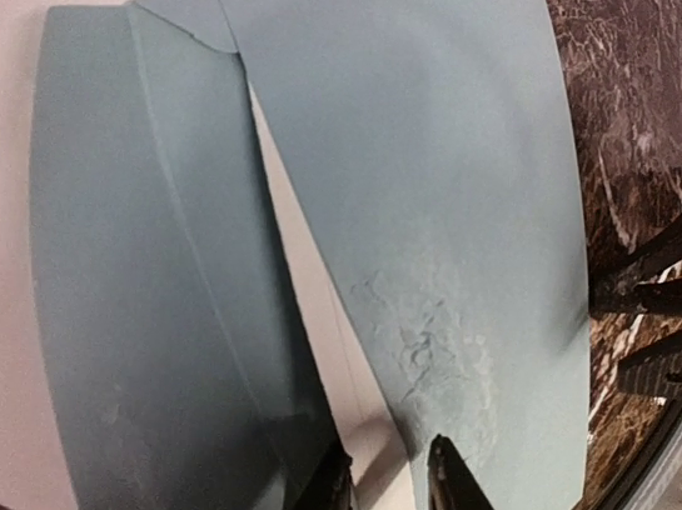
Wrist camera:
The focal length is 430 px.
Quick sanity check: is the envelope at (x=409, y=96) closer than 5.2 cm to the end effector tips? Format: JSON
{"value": false}
